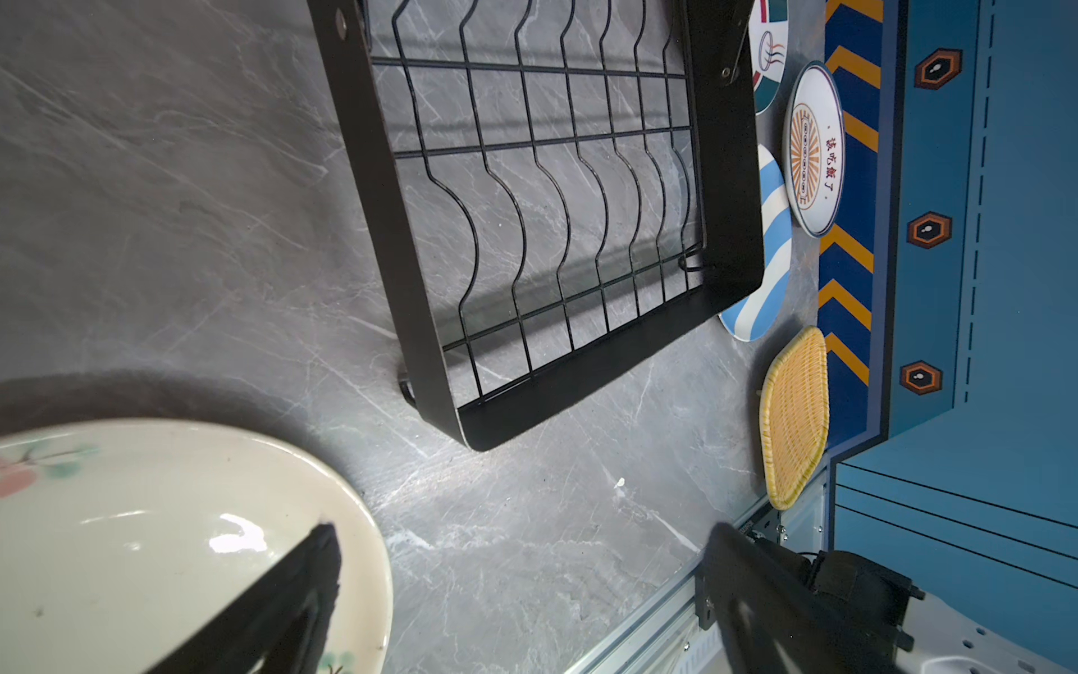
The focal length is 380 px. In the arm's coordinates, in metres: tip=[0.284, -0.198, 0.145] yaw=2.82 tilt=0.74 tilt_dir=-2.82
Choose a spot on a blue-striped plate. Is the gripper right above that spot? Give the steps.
Blue-striped plate: at (750, 317)
Going straight down, the gripper lands at: (373, 422)
Gap right in the image: about 0.417 m
Gap up in the image: about 0.048 m
Image right, in the arm's axes = (cos(yaw), sin(yaw)) = (cos(2.82), sin(2.82)) = (-0.949, 0.316)
Image up, in the arm's axes = (-sin(yaw), cos(yaw)) = (-0.316, -0.949)
Move = gap right * image right + gap up * image up = 0.417 * (-0.949, 0.316) + 0.048 * (-0.316, -0.949) = (-0.411, 0.086) m
Goal = tip + move = (0.284, -0.198) + (-0.411, 0.086) = (-0.127, -0.112) m
Length of the move = sqrt((-0.411)^2 + 0.086^2) = 0.420 m
Lined up (within 0.02 m)? 0.420 >= 0.02, so no
